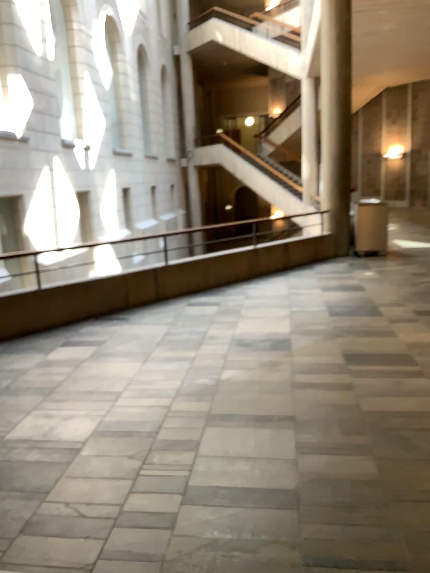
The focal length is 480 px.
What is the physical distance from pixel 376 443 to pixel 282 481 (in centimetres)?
69

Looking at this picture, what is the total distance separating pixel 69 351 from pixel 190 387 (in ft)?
5.17

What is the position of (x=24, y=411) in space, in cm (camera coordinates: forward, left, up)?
(356, 140, -97)

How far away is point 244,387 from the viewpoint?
3805 mm

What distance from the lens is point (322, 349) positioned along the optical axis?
452 centimetres

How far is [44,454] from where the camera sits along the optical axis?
299 cm

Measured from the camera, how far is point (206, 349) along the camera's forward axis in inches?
185

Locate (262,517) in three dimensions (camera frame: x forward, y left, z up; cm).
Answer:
(235, -23, -116)

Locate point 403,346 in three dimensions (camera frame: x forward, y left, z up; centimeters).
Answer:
(450, -177, -62)

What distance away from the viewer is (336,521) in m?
2.30

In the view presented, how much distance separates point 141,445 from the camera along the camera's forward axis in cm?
305

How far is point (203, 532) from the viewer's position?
7.42 feet

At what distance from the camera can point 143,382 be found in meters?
3.99

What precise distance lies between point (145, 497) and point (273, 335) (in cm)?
268

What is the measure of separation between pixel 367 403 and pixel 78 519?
2070 millimetres

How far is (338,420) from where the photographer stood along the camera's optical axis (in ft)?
10.5

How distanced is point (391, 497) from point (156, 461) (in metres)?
1.31
